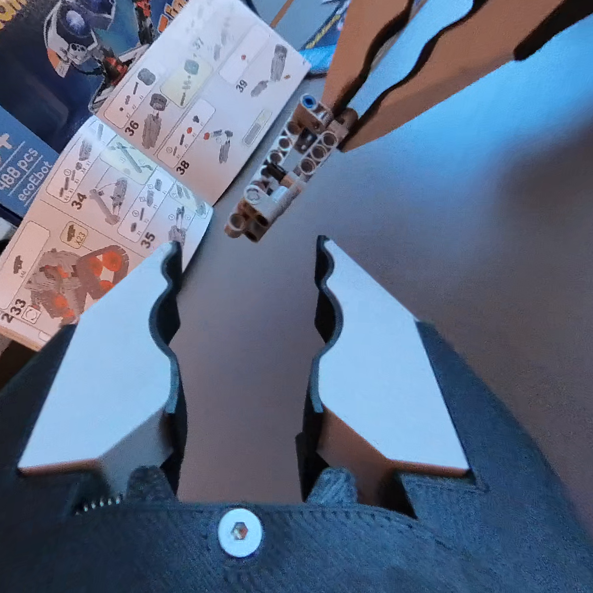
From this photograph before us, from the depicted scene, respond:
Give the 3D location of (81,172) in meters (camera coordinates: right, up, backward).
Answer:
(-0.167, 0.097, -0.259)

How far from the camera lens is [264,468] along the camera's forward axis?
0.192 m

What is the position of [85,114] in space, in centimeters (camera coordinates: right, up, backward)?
(-17.6, 15.2, -27.5)

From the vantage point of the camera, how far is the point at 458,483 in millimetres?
66

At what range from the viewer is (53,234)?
25.9 centimetres

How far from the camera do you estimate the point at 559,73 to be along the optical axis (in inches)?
8.80

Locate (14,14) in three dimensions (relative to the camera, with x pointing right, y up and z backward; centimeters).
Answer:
(-19.9, 20.0, -22.3)

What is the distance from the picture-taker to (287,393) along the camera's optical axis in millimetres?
207

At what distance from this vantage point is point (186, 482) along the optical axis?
0.686 ft

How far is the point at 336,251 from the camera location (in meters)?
0.124

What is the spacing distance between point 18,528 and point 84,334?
0.042 metres

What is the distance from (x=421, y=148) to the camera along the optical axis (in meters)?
0.247

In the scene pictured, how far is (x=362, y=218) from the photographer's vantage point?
242 millimetres
